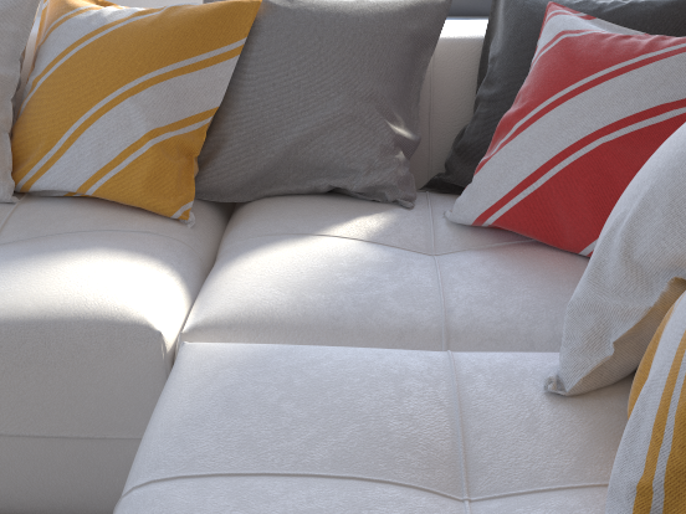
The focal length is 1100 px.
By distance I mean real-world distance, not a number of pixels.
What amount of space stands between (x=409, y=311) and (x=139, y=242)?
0.55m

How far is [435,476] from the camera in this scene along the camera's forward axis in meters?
1.28

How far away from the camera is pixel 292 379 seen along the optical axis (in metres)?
1.45

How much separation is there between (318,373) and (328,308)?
26cm

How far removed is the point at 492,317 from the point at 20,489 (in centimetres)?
80

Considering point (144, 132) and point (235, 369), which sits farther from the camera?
point (144, 132)

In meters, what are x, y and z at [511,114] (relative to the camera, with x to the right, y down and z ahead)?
(0.31, -0.26, 2.03)

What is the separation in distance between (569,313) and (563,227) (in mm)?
498

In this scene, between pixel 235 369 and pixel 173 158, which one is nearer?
pixel 235 369

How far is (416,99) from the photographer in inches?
91.5

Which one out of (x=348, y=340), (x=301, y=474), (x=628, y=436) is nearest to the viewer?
(x=628, y=436)

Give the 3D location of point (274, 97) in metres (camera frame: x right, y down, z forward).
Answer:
(-0.14, -0.32, 2.21)

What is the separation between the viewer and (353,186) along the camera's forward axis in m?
2.21

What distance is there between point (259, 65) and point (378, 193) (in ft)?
1.16

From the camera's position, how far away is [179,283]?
188cm

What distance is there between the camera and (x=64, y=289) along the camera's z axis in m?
1.76

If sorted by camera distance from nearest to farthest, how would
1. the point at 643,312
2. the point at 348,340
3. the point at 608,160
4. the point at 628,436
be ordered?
the point at 628,436
the point at 643,312
the point at 348,340
the point at 608,160

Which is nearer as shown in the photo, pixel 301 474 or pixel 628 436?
pixel 628 436

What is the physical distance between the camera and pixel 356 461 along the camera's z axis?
128 cm

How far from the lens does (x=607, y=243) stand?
145 centimetres

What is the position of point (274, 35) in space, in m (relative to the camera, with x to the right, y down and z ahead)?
(-0.14, -0.45, 2.24)

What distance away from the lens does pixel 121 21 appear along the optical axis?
88.0 inches

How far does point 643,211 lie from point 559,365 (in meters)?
0.22
